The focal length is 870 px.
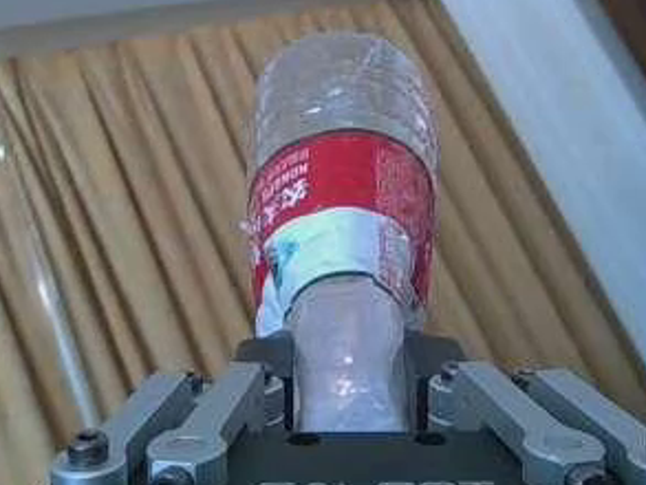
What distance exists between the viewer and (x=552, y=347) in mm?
2920

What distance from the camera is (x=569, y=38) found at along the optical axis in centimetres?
236.9

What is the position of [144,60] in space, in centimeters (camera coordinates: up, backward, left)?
(57.2, -267.2, 56.1)

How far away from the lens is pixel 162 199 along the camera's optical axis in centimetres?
252.1

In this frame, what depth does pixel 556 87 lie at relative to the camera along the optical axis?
245.9 cm

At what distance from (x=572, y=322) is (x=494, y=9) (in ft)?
3.590

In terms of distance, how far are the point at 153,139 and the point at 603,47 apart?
4.290ft

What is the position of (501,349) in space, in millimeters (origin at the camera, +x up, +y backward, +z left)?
(-331, -2783, -559)

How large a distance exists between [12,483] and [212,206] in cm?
94.7

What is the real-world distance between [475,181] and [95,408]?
5.003 feet

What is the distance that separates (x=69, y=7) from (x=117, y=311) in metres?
0.816

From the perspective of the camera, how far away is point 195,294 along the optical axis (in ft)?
8.075

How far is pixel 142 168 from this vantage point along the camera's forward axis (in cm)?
252.8

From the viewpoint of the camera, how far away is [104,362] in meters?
2.246

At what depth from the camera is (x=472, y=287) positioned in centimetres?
288.5

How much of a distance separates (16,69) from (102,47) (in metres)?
0.284

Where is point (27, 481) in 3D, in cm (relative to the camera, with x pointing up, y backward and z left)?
(-54.8, -204.1, 68.2)

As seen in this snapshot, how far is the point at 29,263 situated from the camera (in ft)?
7.370
